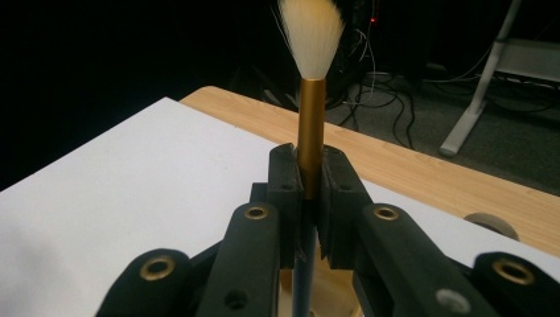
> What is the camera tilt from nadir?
53 degrees.
